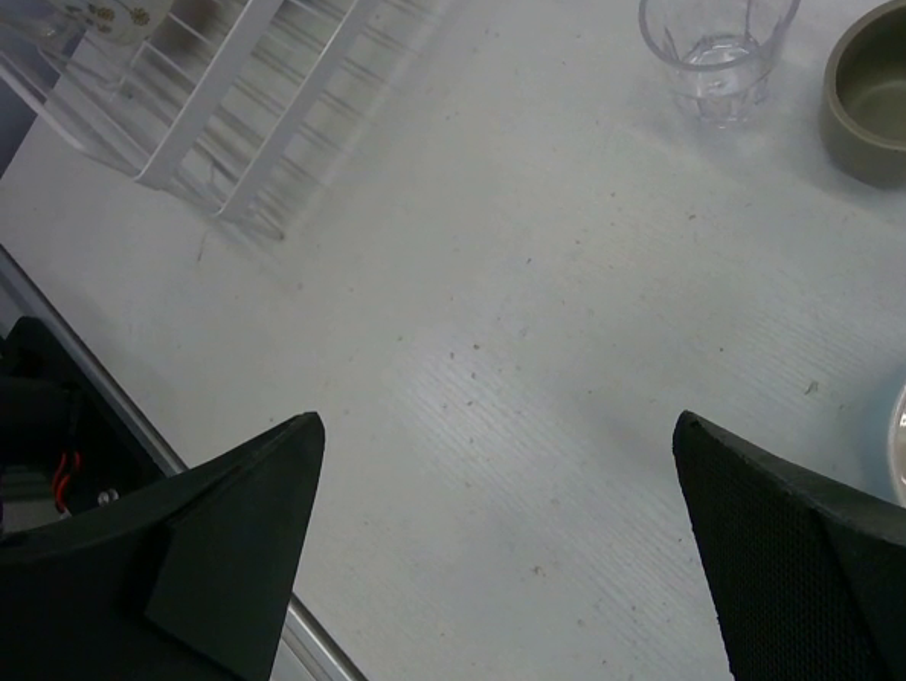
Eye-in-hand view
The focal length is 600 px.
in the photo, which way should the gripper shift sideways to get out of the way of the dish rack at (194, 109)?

right

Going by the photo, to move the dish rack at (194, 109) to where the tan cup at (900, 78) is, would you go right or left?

right

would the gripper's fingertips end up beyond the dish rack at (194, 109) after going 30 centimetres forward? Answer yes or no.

yes

